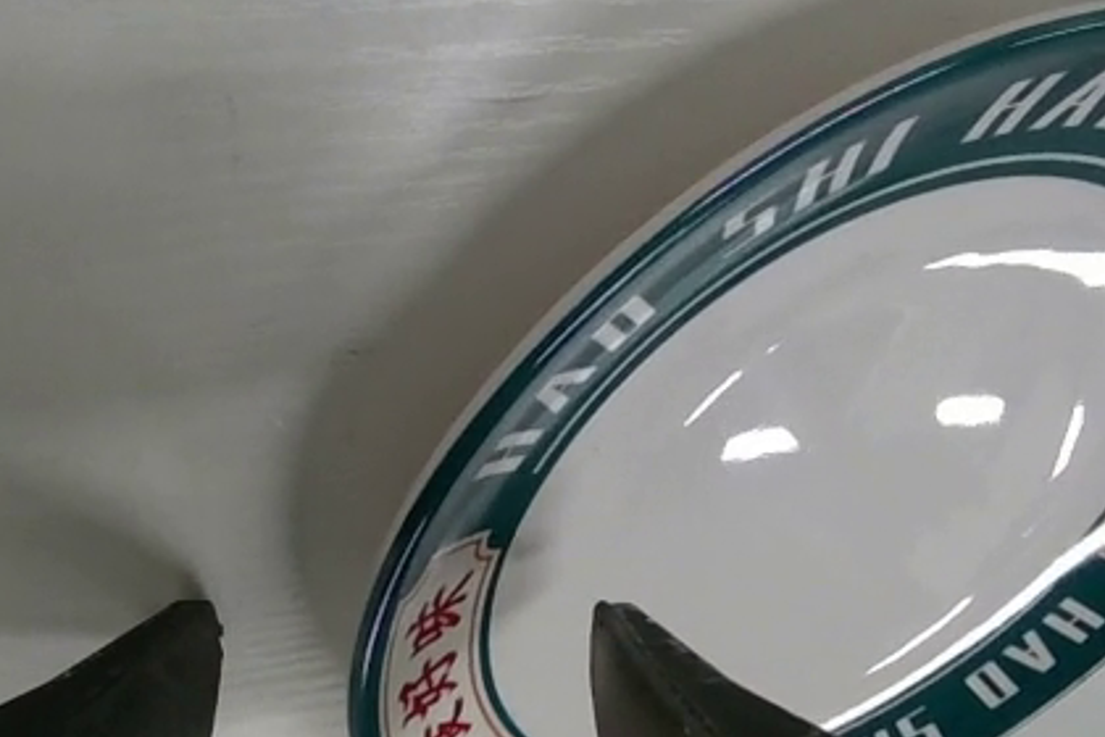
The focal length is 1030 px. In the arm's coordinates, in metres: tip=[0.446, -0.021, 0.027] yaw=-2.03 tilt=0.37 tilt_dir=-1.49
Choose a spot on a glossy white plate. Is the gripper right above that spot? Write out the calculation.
Glossy white plate: at (908, 417)
Where the gripper would land: (398, 621)
Error right in the image ≈ 0.089 m
Error up in the image ≈ 0.013 m
Image right, in the arm's axes = (cos(yaw), sin(yaw)) = (cos(-2.03), sin(-2.03)) = (-0.443, -0.896)
Image up, in the arm's axes = (-sin(yaw), cos(yaw)) = (0.896, -0.443)
Move = error right × image right + error up × image up = 0.089 × (-0.443, -0.896) + 0.013 × (0.896, -0.443) = (-0.028, -0.086) m
New position = tip + move = (0.446, -0.021) + (-0.028, -0.086) = (0.418, -0.107) m
Length of the move = √((-0.028)² + (-0.086)²) = 0.090 m
Lined up (within 0.02 m)? 0.090 ≥ 0.02, so no
